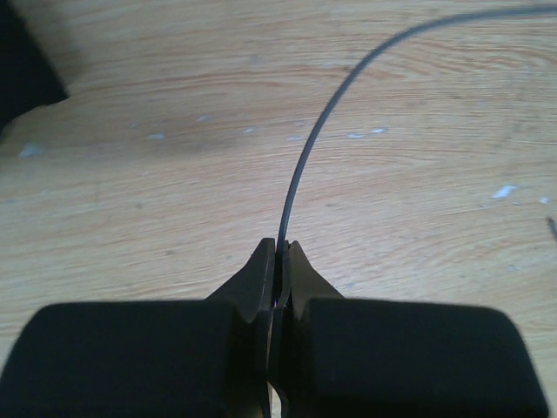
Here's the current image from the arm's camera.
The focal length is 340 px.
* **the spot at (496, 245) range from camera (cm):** 25
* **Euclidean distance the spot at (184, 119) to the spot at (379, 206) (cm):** 13
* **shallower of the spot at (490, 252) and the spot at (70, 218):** spot at (70, 218)
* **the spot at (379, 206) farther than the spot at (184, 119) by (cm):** 3
